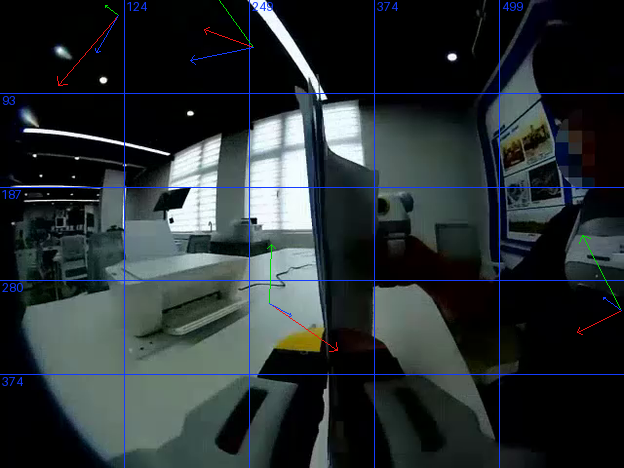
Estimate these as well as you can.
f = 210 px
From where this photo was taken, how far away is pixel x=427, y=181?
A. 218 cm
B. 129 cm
A
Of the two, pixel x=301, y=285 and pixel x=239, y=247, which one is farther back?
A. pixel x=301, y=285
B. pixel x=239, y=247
B
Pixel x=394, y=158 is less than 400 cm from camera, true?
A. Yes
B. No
A
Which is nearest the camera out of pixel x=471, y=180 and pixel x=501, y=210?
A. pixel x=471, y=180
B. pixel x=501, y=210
B
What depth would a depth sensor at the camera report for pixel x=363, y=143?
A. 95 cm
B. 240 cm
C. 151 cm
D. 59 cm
B
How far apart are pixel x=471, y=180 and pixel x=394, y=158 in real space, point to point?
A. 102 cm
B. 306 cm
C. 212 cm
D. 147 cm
A
